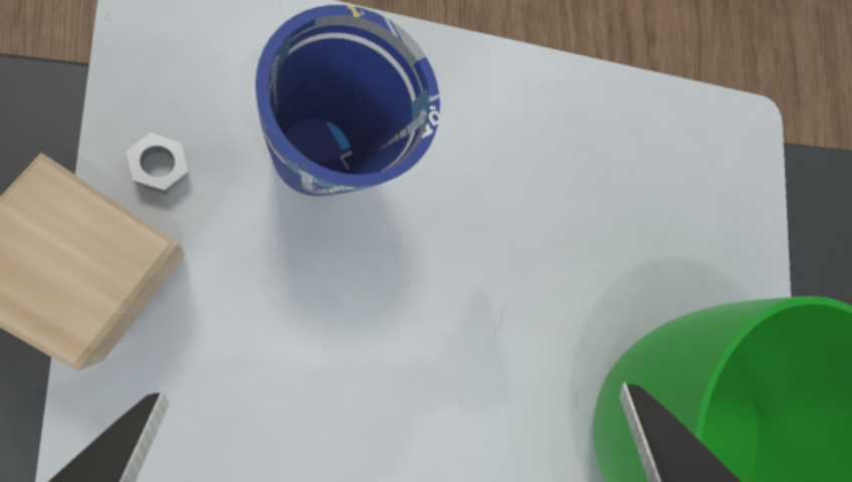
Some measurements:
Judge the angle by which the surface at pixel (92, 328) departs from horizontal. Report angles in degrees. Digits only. 1
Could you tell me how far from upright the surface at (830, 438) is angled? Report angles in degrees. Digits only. 10
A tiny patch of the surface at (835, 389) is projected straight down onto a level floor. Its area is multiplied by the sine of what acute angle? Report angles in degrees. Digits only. 8
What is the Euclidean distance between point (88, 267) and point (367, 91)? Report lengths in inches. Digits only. 3.7
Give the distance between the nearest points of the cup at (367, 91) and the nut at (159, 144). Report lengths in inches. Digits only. 1.0
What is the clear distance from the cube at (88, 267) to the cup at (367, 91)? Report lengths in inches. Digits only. 1.3
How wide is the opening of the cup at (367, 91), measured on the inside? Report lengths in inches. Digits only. 1.7
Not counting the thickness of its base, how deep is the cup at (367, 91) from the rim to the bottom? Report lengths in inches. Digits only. 2.3
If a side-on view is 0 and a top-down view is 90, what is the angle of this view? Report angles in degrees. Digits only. 69
